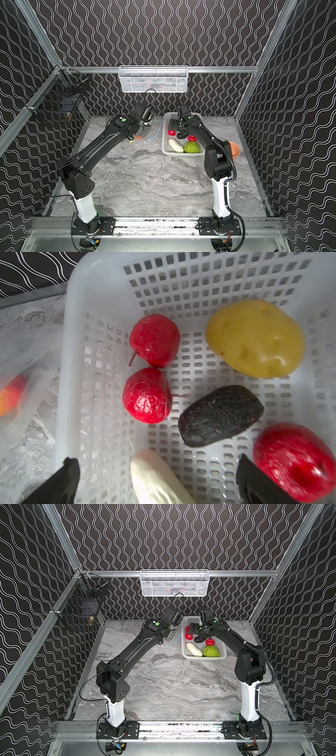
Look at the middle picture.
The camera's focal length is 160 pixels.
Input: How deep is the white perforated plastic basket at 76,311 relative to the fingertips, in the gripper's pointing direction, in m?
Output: 0.097m
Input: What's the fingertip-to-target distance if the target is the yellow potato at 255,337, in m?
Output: 0.135m
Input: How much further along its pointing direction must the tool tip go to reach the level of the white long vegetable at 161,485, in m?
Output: 0.037m
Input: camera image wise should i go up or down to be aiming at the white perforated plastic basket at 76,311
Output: up
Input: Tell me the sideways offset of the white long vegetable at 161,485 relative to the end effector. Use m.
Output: 0.004m to the right
